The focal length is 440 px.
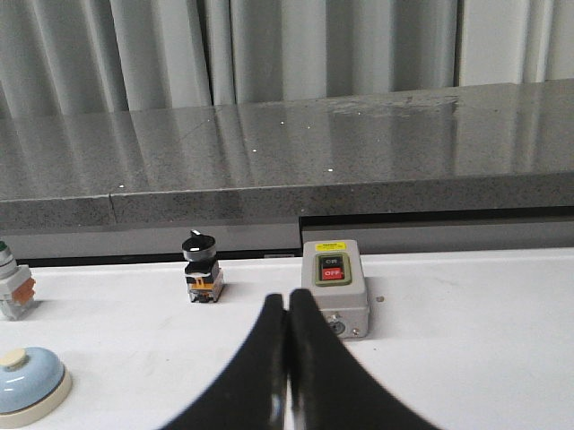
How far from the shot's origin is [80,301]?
19.49 inches

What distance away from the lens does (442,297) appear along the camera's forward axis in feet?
1.453

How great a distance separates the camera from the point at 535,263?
19.12 inches

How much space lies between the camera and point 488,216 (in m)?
0.510

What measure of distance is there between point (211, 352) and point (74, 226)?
0.263 meters

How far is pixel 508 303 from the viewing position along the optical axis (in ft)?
1.400

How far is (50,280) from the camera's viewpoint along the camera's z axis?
542 millimetres

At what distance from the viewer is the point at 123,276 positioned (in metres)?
0.538

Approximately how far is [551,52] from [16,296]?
111.5cm

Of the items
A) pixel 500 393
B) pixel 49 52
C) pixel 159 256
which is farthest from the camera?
pixel 49 52

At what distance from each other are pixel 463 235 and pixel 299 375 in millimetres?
484

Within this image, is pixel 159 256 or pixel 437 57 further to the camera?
pixel 437 57

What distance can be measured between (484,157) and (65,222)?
51.6 cm

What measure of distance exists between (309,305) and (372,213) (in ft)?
1.359

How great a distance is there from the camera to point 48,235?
1.847 feet

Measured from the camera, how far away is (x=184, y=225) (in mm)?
545

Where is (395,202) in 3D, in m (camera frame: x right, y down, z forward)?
(0.125, -0.003, 0.496)

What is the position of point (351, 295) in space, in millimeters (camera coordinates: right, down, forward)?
(57, 77, 378)

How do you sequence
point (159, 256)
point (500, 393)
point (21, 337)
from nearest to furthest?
point (500, 393) < point (21, 337) < point (159, 256)

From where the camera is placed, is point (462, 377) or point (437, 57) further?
point (437, 57)

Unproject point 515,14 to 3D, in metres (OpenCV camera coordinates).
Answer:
(0.506, -0.416, 0.975)

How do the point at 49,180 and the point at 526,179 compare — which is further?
the point at 49,180

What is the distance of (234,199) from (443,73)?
2.481 ft
